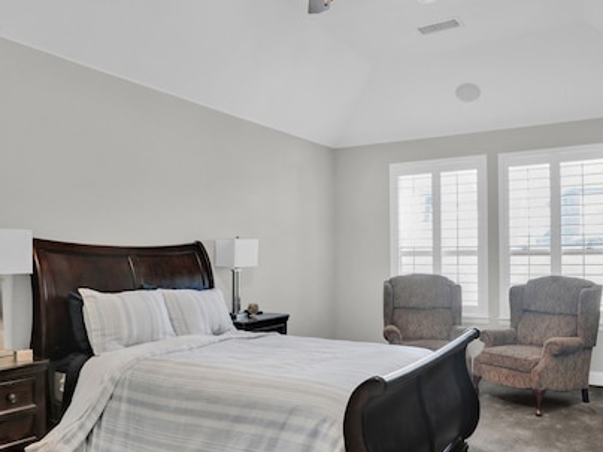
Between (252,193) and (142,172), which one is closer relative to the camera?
(142,172)

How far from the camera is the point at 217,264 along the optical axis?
5.18 meters

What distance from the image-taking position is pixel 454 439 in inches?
135

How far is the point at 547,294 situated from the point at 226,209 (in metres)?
3.25

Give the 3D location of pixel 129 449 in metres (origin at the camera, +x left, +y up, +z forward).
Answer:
(0.90, -1.17, 2.88)

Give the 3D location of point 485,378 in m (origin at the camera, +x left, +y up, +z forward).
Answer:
(-1.70, -1.41, 5.27)

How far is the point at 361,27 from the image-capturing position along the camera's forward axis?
17.4 ft

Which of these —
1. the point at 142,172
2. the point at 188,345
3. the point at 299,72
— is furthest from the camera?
the point at 299,72

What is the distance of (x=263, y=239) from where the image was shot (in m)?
6.05

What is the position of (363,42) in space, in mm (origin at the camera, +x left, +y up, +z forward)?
(-597, 1785, 5668)

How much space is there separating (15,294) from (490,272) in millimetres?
4910

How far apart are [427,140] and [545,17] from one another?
2062 mm

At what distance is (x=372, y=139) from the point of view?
23.7 ft

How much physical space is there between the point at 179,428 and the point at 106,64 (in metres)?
2.83

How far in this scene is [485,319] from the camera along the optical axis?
6482 millimetres

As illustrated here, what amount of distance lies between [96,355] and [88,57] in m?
2.17

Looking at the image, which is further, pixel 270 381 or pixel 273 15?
pixel 273 15

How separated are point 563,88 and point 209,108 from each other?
355 centimetres

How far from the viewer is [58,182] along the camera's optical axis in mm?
3939

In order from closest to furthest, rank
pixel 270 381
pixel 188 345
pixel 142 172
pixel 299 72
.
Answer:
pixel 270 381 → pixel 188 345 → pixel 142 172 → pixel 299 72

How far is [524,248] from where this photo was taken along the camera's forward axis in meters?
6.29

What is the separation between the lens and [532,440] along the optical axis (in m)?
4.18

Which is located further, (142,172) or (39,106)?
(142,172)
